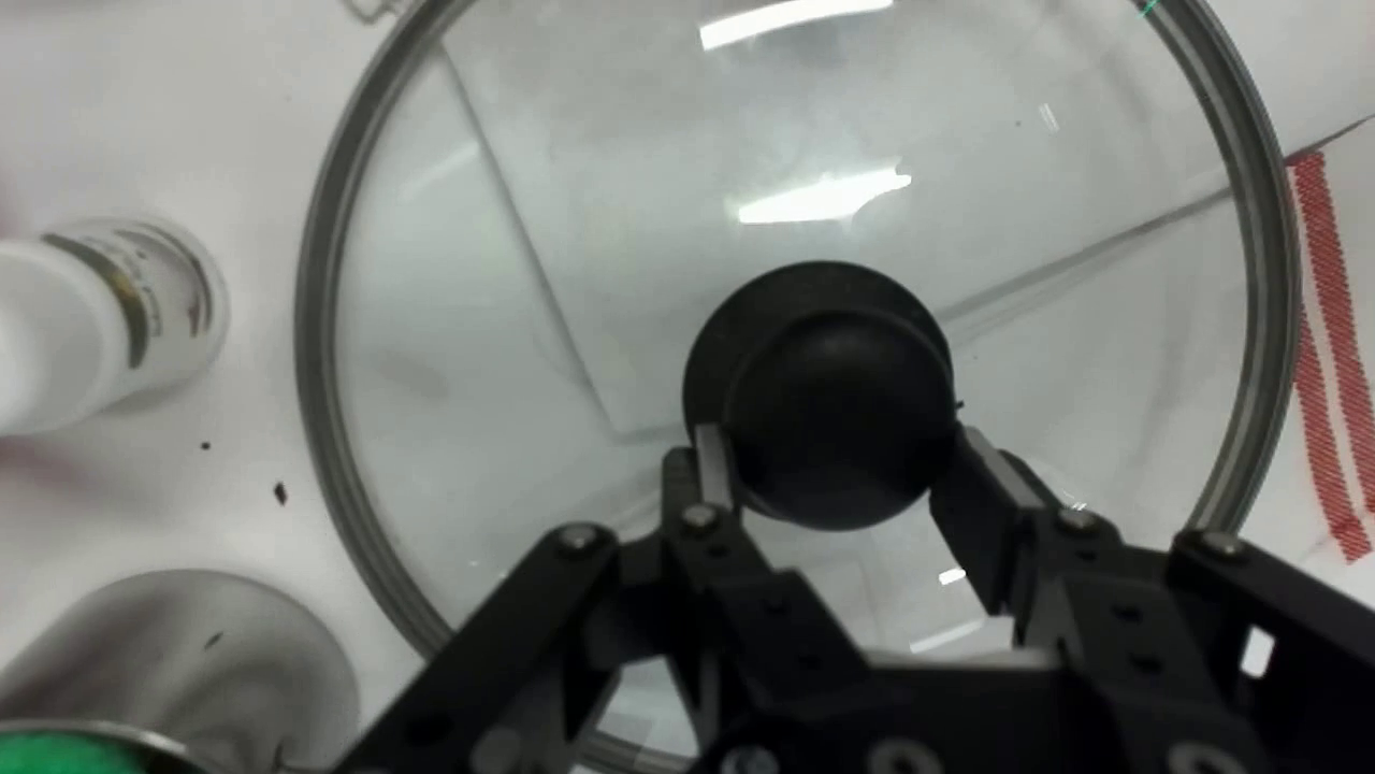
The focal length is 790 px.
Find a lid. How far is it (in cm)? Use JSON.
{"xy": [598, 157], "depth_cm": 20.4}
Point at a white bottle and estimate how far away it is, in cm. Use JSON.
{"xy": [112, 286], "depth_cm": 16.3}
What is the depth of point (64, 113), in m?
0.193
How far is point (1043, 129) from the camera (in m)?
0.223
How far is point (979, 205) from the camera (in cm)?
22.6
